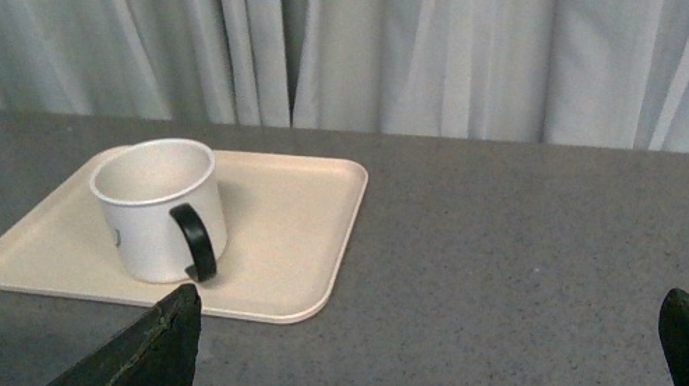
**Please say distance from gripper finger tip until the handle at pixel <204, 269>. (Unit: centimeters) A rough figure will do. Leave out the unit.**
34

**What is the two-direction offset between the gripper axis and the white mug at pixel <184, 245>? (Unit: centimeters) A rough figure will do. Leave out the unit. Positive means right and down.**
-16, 18

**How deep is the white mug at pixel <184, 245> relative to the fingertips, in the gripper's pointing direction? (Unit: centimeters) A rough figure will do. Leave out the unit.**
26

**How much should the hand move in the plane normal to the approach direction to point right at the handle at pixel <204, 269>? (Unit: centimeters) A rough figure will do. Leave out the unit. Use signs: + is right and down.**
-14, 19

